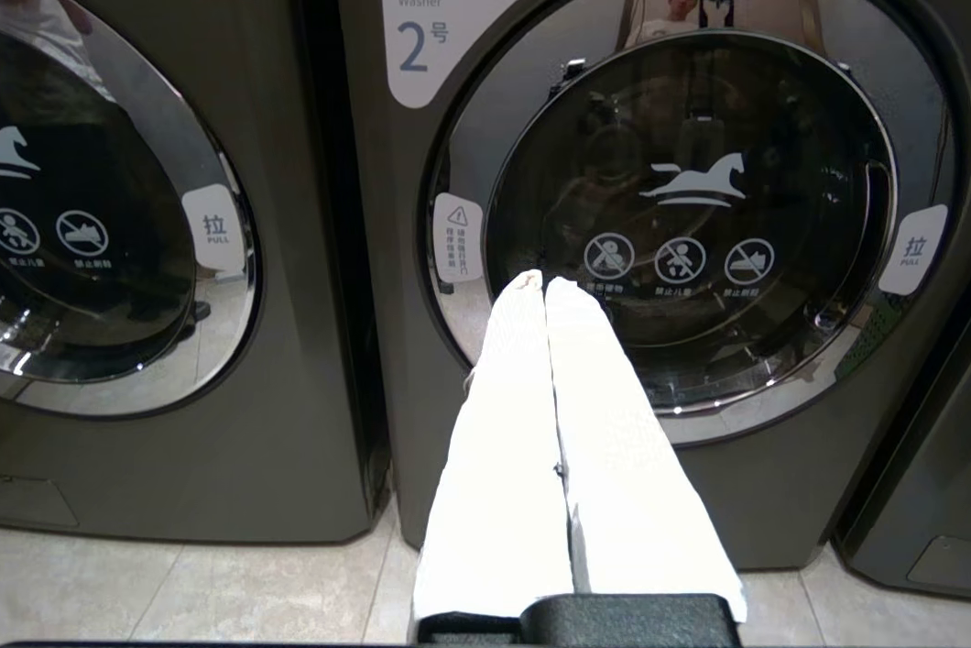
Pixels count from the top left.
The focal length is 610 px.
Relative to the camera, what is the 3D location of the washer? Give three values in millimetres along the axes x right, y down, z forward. -443, 78, 772
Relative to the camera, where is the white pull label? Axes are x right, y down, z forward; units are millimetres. -31, -119, 608
